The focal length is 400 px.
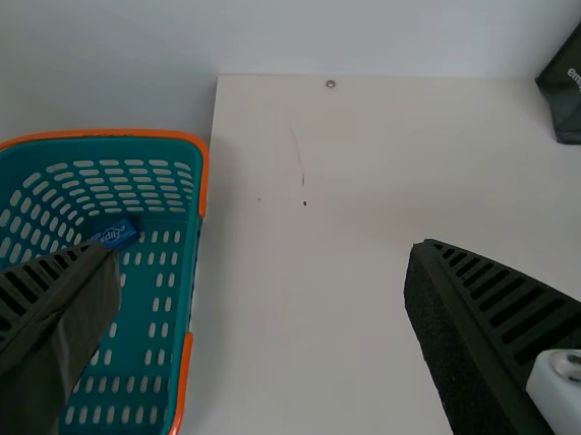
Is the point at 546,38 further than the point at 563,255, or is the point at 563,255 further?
the point at 546,38

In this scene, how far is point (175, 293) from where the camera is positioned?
58.7 cm

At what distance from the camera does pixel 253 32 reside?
0.532m

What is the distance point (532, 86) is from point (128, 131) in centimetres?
58.4

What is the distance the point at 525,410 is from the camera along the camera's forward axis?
64 millimetres

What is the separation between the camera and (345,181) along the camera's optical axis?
0.516 meters

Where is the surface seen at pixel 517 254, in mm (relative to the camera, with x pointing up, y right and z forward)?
(-45, 272, 473)

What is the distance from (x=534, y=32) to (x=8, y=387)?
26.06 inches

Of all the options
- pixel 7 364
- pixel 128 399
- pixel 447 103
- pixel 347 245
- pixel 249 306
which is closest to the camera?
pixel 7 364

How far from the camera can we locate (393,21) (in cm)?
51.8

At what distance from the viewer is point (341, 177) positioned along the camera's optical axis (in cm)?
51.9

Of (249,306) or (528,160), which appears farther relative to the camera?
(528,160)

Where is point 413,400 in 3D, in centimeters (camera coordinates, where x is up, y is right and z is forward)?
(-18.6, 12.5, 40.1)

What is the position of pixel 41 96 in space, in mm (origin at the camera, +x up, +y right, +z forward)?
(194, -397, 626)

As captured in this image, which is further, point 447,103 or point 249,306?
point 447,103

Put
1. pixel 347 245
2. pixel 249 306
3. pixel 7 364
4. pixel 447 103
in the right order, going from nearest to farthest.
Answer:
pixel 7 364, pixel 249 306, pixel 347 245, pixel 447 103

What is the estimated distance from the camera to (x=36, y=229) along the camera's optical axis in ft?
1.704

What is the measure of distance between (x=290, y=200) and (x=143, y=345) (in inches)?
11.46

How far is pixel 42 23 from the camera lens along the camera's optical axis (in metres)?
0.517

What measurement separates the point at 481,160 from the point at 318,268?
0.273 meters

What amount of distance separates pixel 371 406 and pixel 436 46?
473mm

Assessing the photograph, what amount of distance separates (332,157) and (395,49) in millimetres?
183

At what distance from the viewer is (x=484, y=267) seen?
0.316 feet
